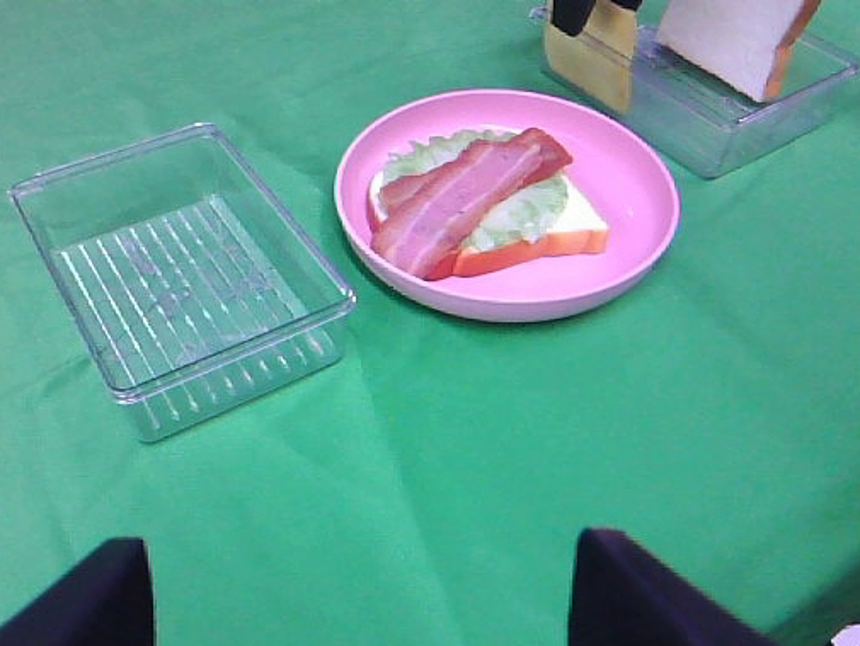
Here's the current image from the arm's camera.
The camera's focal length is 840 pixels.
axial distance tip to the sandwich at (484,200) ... 0.41 m.
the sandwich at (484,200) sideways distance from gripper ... Right by 0.08 m.
